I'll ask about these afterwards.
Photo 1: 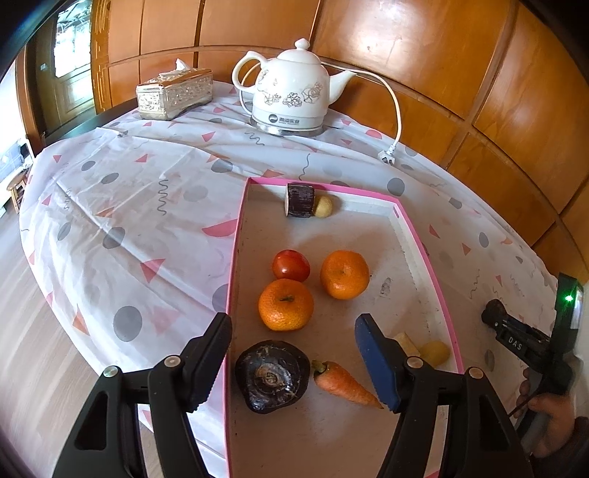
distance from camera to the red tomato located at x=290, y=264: 17.9 cm
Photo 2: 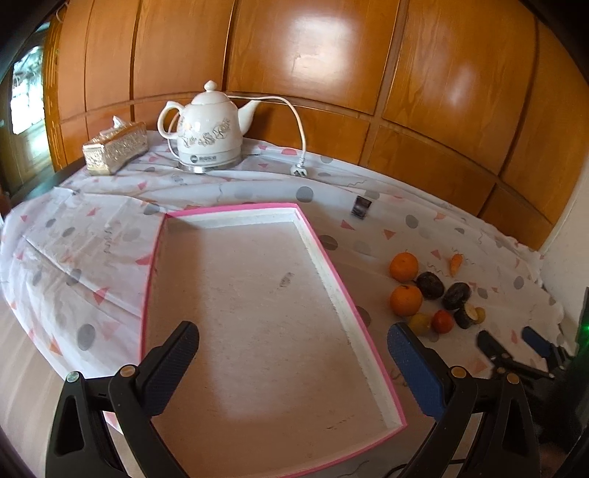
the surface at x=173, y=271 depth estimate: 23.2 cm
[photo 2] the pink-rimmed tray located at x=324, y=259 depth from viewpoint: 24.9 cm
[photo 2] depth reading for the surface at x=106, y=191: 34.8 cm
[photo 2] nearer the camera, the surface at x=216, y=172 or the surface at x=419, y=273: The surface at x=419, y=273
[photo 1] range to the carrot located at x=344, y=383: 13.2 cm
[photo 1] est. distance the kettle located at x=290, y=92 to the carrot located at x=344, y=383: 40.8 cm
